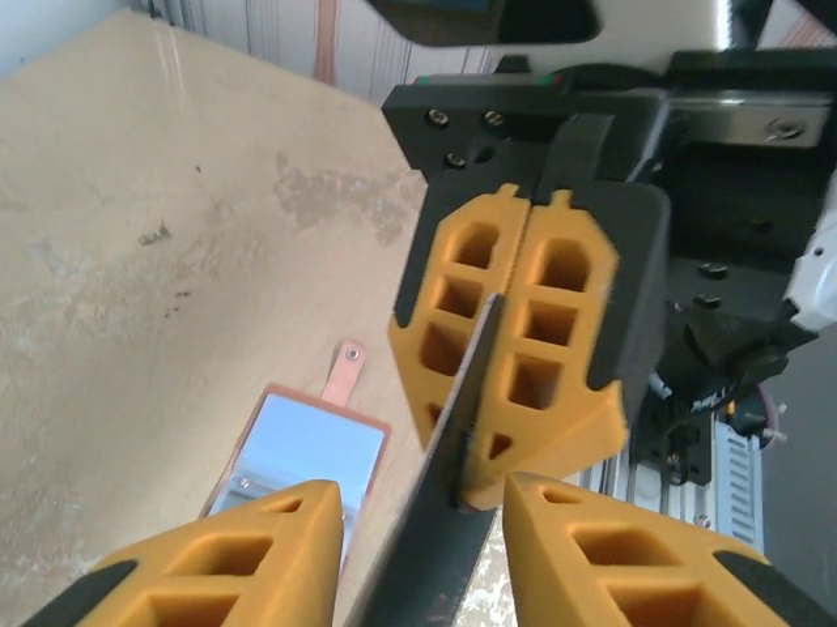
Q1. Hauling the thin dark card located at (x=434, y=524) over to the open wallet, which side of the thin dark card located at (x=434, y=524) is the trailing side, left or right?
A1. Right.

Q2. If I stand where the camera is, which way do I move my hand to go from the thin dark card located at (x=434, y=524) to the open wallet, right or left?
A2. Left.

